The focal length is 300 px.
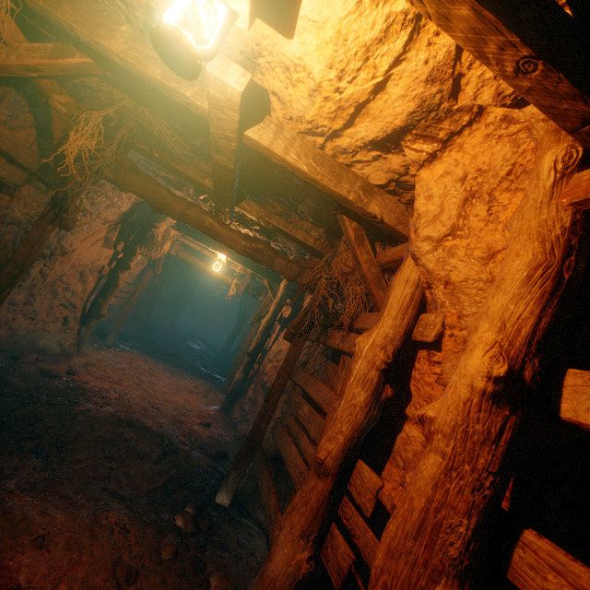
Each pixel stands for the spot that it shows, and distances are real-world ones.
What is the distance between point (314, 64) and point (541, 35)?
1.31 meters

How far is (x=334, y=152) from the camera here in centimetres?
283

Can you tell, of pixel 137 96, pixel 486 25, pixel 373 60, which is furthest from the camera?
pixel 137 96

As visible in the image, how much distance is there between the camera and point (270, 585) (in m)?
2.13

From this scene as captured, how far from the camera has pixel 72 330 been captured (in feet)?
23.6

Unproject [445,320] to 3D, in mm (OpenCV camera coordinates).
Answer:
(1149, 193, 2248)

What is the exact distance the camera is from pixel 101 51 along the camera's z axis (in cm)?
247

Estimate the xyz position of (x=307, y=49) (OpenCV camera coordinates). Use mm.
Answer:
(82, -1623, 1948)

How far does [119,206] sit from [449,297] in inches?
290

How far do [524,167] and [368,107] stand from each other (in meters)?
1.14

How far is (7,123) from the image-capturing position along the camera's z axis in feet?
12.1

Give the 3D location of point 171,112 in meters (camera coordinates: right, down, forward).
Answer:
(-1.44, -2.14, 3.46)

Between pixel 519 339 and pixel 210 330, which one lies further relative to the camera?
pixel 210 330

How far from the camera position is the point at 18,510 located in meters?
2.81

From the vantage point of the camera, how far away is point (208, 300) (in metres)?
24.3

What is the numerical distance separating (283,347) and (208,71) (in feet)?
21.8

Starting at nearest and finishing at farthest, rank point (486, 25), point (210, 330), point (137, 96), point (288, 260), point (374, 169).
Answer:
point (486, 25) < point (374, 169) < point (137, 96) < point (288, 260) < point (210, 330)

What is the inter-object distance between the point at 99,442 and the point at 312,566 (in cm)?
376

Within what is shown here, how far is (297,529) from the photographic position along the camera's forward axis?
220cm

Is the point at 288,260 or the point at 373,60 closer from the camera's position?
the point at 373,60

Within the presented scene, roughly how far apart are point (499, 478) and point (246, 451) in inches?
162

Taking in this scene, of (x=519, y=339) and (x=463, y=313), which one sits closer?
(x=519, y=339)

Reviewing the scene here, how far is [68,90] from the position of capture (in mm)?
4188
